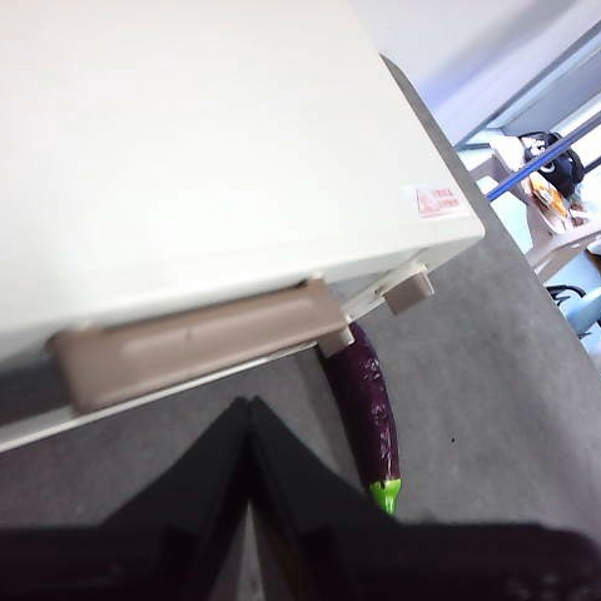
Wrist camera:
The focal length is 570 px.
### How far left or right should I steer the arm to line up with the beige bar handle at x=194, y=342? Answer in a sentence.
The TCP must translate sideways to align with the beige bar handle at x=194, y=342, by 2.1 cm to the left.

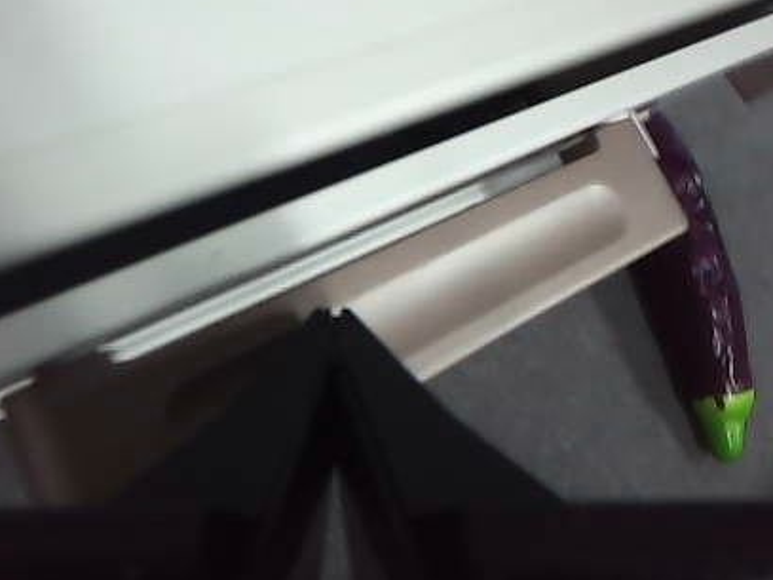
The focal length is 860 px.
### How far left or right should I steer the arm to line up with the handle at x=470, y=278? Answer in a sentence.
The TCP must translate sideways to align with the handle at x=470, y=278, by 2.3 cm to the right.

